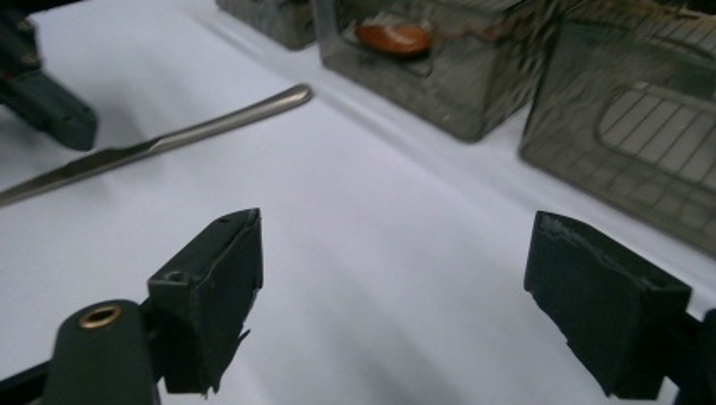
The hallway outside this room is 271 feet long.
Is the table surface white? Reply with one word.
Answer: Yes
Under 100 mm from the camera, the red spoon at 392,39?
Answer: no
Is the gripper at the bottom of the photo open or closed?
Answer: Open, with nothing held
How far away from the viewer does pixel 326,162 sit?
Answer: 217 mm
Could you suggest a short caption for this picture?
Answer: Robot gripper over a white table with cutlery and bins
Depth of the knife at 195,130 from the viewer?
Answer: 241 mm
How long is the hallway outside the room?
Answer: The hallway outside the room is 271 feet long.
